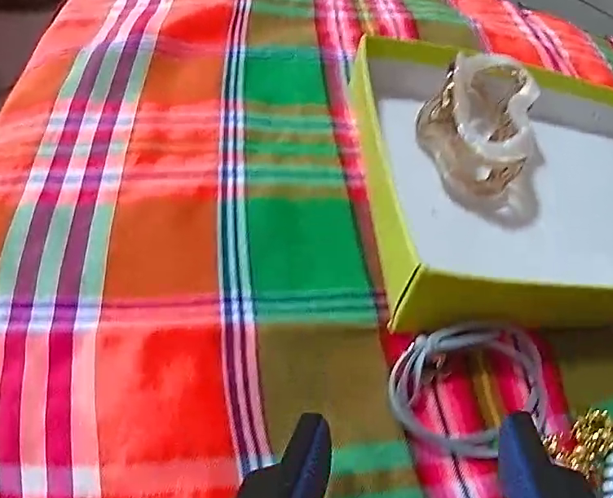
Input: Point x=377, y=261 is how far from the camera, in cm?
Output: approximately 18.6 centimeters
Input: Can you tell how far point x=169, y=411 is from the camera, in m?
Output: approximately 0.138 meters
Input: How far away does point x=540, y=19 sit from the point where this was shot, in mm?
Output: approximately 367 millimeters
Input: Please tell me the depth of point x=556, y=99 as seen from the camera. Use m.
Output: approximately 0.258 meters
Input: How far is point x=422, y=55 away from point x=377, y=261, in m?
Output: approximately 0.122 meters
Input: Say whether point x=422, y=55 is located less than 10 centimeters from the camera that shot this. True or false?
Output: false
